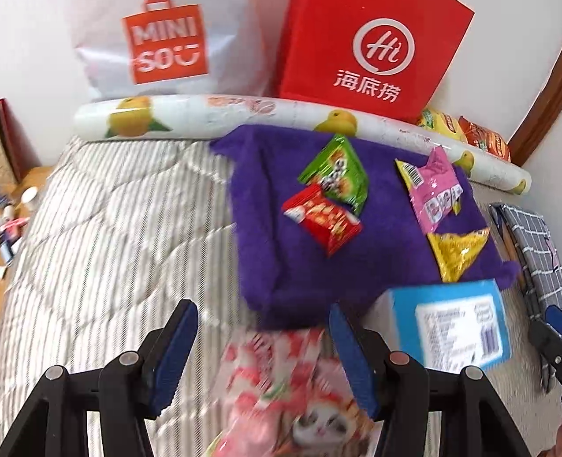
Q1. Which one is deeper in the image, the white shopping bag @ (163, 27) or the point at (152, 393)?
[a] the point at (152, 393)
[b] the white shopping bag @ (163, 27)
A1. b

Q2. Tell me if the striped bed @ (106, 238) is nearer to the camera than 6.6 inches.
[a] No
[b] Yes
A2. a

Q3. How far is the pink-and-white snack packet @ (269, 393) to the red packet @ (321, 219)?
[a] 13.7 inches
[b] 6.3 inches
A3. b

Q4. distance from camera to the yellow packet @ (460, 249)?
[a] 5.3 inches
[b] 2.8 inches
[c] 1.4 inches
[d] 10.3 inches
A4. d

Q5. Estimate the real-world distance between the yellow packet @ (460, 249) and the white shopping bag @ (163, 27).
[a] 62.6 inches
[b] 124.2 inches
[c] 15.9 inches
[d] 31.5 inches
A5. c

